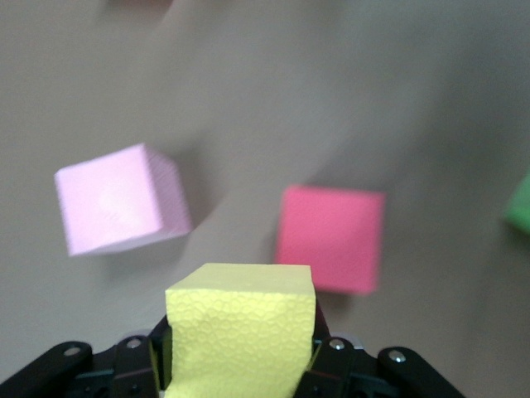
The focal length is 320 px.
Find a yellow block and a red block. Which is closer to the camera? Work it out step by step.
Yellow block: at (241, 327), depth ≈ 12.1 cm
Red block: at (330, 240), depth ≈ 19.7 cm
Depths: 12.1 < 19.7
Answer: yellow block
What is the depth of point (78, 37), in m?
0.295
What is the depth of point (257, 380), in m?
0.120
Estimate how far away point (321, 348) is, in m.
0.112
